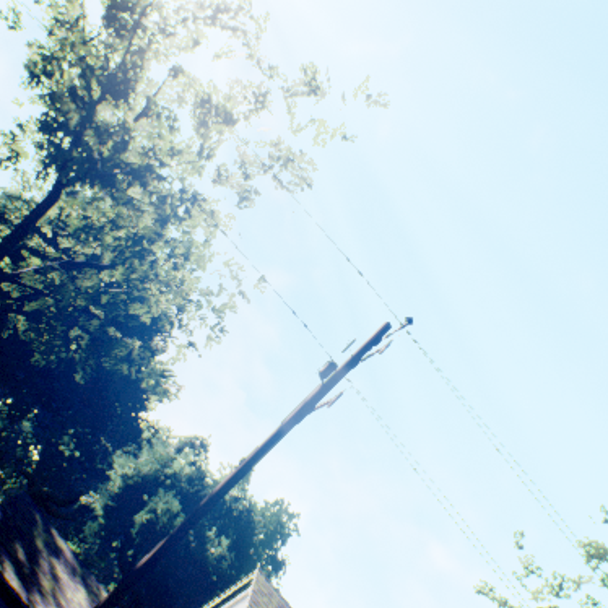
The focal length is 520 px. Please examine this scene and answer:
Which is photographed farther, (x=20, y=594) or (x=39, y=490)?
(x=39, y=490)

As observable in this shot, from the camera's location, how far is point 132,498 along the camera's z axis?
175 feet

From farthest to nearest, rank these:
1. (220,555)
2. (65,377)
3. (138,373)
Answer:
(220,555)
(138,373)
(65,377)

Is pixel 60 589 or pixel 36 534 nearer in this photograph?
pixel 60 589

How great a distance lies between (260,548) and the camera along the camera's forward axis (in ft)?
210

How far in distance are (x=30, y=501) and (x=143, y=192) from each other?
14.5 m

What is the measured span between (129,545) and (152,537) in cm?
1548

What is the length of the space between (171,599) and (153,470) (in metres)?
13.1

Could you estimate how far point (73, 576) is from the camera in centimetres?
2087

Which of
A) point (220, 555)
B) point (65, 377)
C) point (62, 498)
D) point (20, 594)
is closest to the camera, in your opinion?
point (20, 594)

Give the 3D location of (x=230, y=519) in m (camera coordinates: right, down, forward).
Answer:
(-8.41, 24.54, 59.10)

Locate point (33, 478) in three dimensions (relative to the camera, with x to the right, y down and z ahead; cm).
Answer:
(-4009, 2593, 7697)

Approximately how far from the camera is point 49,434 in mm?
79556

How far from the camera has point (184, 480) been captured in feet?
179

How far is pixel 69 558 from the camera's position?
21.7 m

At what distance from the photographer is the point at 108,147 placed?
14509mm

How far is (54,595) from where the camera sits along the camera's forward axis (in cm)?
1824

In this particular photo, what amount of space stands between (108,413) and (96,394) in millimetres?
2820

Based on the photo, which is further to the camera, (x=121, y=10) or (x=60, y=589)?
(x=60, y=589)

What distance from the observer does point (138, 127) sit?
17.6 meters

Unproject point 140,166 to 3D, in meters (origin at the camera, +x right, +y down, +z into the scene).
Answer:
(-4.50, -3.77, 14.33)

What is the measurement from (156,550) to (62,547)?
1731 cm

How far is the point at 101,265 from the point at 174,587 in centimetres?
3912
